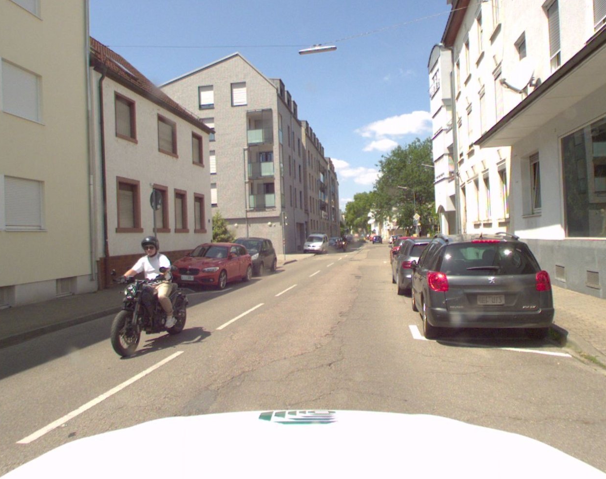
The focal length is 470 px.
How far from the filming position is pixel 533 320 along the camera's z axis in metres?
6.26

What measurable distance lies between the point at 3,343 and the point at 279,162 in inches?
1362

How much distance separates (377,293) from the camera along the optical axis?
40.0 feet

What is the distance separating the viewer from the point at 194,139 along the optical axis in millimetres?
22426

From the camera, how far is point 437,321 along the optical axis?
6703 millimetres

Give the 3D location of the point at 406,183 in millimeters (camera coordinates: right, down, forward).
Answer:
(16726, -9100, 78001)

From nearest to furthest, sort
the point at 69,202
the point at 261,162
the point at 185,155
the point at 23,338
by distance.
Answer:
the point at 23,338 < the point at 69,202 < the point at 185,155 < the point at 261,162

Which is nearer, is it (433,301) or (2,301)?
(433,301)

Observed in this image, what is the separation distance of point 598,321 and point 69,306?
31.2ft

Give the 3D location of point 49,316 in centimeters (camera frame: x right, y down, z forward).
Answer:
(-491, 145, 901)

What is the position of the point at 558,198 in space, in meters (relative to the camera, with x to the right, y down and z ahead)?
(5.99, -0.96, 11.28)

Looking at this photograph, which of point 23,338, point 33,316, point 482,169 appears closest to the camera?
point 23,338

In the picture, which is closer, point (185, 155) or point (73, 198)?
point (73, 198)

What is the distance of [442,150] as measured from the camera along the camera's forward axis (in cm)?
2777

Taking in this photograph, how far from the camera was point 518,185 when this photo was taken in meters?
14.4

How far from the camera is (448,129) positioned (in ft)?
89.0

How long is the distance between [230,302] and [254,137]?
3191 cm

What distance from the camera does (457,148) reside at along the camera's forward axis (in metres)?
24.7

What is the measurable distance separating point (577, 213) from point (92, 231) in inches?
502

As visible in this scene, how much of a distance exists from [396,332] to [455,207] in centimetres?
2152

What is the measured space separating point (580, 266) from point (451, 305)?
547 cm

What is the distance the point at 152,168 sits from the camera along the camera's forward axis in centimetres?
1777

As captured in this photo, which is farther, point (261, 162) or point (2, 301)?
point (261, 162)
